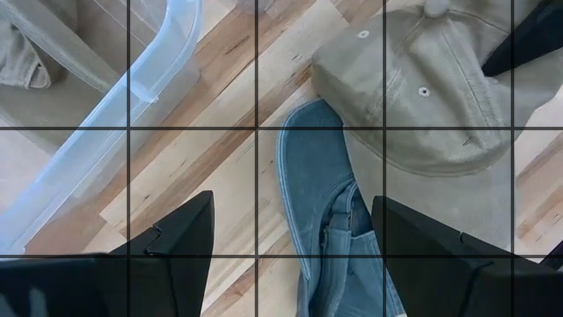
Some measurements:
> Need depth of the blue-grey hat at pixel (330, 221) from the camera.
257 millimetres
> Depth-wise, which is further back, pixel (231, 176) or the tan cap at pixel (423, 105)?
pixel (231, 176)
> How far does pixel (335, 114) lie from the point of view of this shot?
253 millimetres
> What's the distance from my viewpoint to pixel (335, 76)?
207 millimetres
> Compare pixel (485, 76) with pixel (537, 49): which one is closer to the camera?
pixel (537, 49)
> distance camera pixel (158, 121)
247 millimetres
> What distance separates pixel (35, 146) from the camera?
236 millimetres
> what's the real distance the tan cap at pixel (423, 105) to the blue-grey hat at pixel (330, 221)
125 millimetres
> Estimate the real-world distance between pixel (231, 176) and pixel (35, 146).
164 millimetres
